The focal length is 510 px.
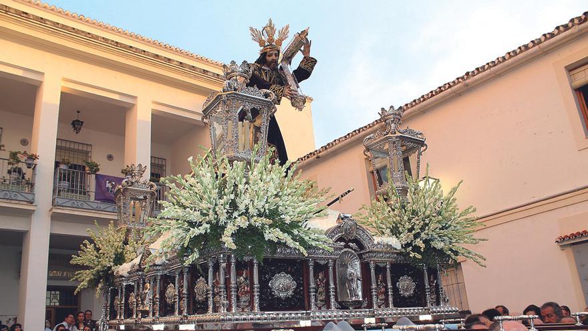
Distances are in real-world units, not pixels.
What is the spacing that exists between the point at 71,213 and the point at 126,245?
6999 mm

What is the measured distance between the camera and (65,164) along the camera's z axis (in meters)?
14.5

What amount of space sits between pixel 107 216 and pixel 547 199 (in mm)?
10891

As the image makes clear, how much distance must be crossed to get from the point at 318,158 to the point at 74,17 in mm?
8564

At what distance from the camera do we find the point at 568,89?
1009 cm

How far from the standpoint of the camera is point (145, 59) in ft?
50.3

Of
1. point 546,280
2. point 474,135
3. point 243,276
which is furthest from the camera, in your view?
point 474,135

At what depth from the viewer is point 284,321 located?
4.27 meters

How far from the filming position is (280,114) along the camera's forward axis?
1895cm

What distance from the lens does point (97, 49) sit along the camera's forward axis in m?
14.5

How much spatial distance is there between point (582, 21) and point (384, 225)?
269 inches

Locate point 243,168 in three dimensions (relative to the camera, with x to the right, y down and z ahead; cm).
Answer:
(-44, 3, 445)

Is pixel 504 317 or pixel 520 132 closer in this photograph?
pixel 504 317

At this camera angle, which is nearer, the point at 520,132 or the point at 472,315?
the point at 472,315

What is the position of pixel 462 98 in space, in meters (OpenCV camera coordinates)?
(4.02, -1.59, 12.23)

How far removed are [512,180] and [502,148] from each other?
29.1 inches

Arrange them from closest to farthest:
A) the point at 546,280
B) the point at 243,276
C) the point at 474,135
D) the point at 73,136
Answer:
the point at 243,276 → the point at 546,280 → the point at 474,135 → the point at 73,136

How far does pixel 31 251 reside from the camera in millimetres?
12648

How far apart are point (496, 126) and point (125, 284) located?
8.53m

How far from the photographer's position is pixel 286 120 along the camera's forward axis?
62.5ft

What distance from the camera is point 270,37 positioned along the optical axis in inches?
258

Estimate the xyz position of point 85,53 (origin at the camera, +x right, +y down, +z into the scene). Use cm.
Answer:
(-587, -314, 1442)

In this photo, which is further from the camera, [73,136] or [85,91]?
[73,136]
